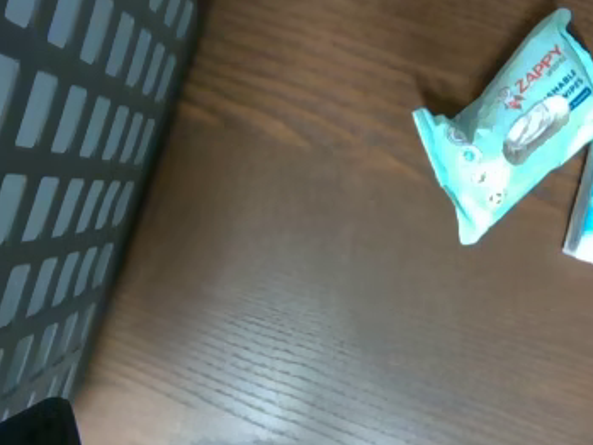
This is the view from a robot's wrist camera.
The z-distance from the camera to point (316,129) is 34.5 cm.
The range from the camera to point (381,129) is 33.9 cm.
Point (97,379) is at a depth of 36.9 cm.
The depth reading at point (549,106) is 28.8 cm.
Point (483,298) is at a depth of 33.1 cm.
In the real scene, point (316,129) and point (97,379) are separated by 21.7 cm, point to point.
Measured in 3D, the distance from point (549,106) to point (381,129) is 9.8 cm.
